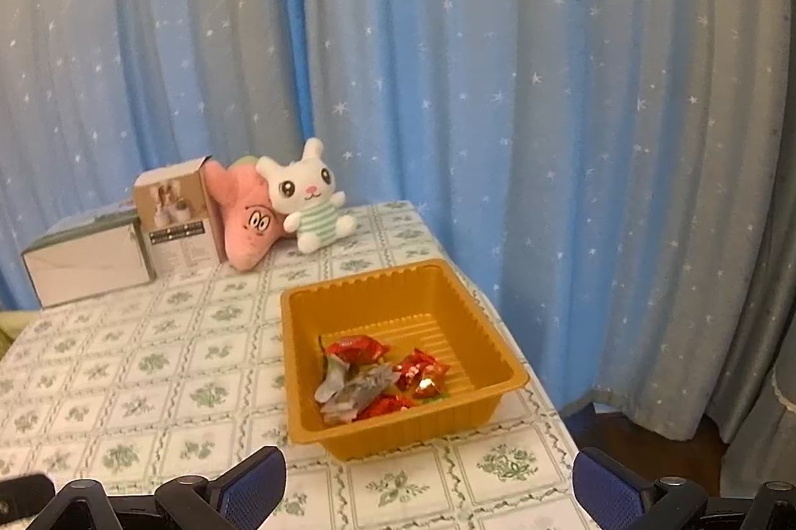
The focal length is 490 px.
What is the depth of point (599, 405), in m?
1.51
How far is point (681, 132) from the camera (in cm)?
95.5
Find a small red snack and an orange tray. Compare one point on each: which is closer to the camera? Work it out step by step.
Small red snack: pixel (353, 348), depth: about 52.2 cm
Orange tray: pixel (418, 305), depth: about 64.8 cm
Comparison: 52.2 < 64.8
Closer: small red snack
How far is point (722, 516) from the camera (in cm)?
7.7
